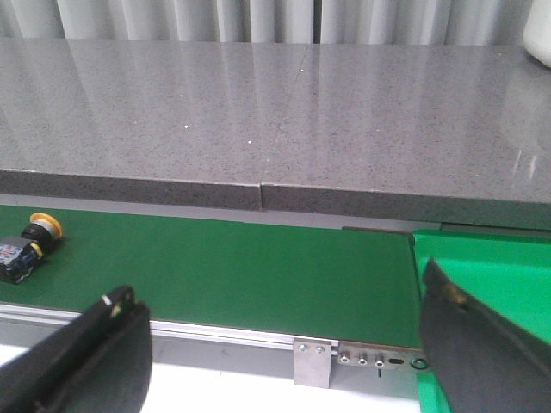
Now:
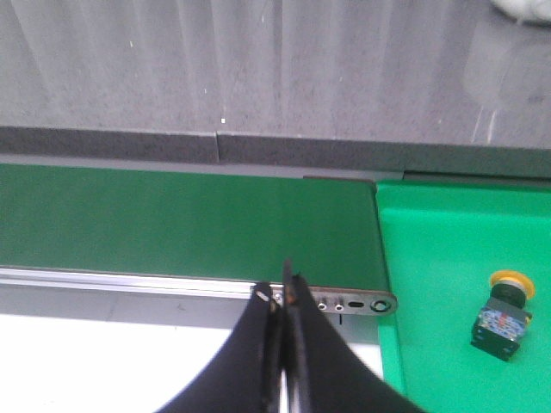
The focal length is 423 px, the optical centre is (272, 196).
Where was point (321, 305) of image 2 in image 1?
[362, 361]
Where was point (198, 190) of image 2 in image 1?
[243, 239]
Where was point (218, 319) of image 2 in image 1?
[258, 366]
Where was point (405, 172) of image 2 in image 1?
[442, 223]
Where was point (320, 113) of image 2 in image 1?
[358, 164]
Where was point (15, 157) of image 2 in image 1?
[77, 202]
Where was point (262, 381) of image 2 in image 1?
on the gripper
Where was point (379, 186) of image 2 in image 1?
[416, 236]
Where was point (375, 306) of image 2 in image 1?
[415, 364]
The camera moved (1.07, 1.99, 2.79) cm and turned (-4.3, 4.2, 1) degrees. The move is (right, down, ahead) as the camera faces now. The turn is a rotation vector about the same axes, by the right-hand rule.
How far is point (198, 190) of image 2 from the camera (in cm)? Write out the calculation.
Match in image 1: (243, 239)
Lens distortion: small
Without the rotation = (243, 239) rotated by (4.3, -4.2, -1) degrees = (212, 208)
Shift in y = 208 - 190 = 18 px
Pixels from centre = 208 - 196 = 12 px
Depth = (focal length * move down - pixels from centre * move ahead) / shift = (423 * 1.99 - 12 * 2.79) / 18 = (841.77 - 33.48) / 18 = 808.29 / 18 = 44.9 cm
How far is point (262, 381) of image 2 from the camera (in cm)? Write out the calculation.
Match in image 1: it moves with the camera, so can't triangulate
Depth ≈ 6.9 cm
